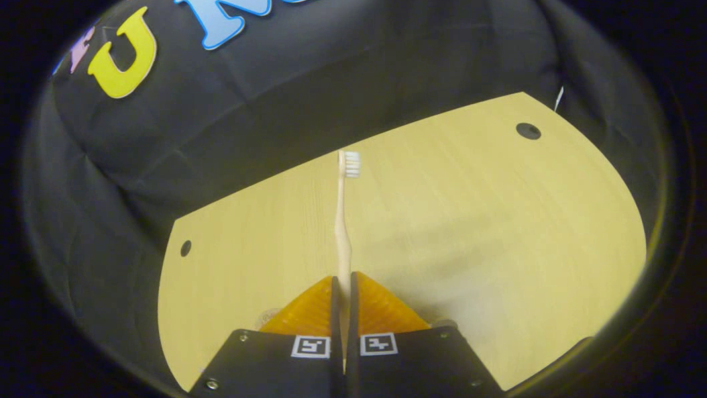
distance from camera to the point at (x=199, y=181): 22.8in.
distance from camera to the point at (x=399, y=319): 3.5in.
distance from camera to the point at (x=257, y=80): 15.0in.
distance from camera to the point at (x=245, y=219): 19.9in.
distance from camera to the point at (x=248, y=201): 21.8in.
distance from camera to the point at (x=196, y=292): 16.0in.
